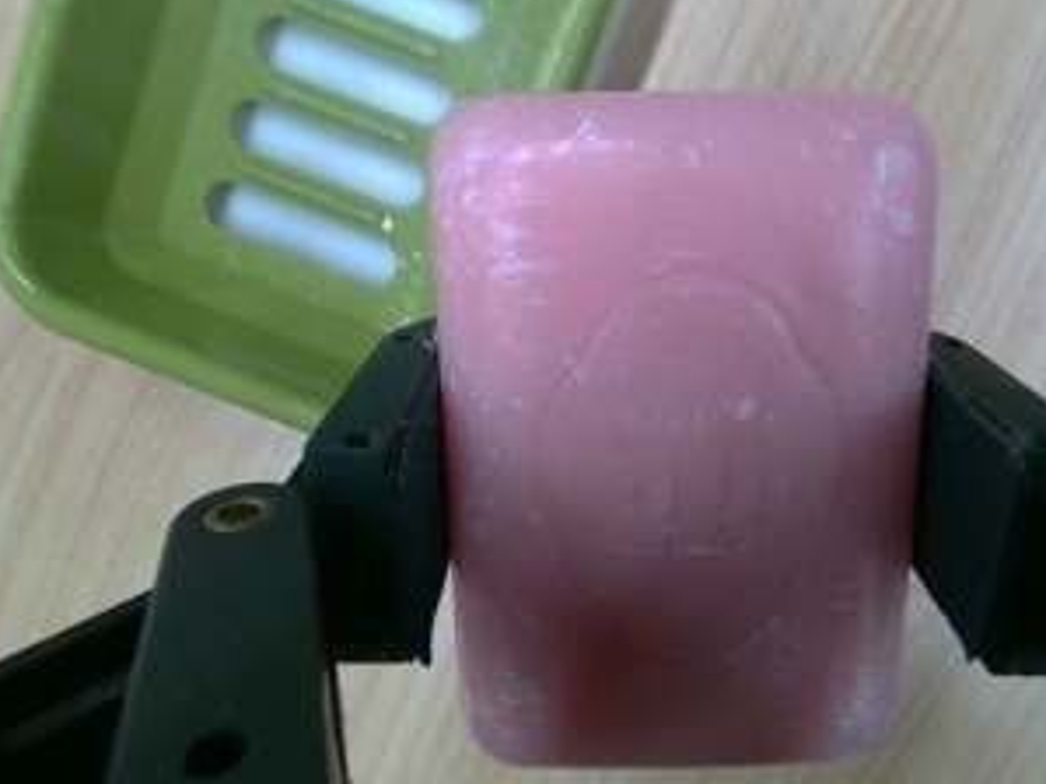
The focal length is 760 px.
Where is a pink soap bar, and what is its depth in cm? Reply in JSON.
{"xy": [687, 232], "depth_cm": 7.3}
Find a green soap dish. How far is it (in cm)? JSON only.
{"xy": [243, 78], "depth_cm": 15.4}
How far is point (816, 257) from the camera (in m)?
0.073
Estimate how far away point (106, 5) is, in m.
0.136
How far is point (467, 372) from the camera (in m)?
0.078
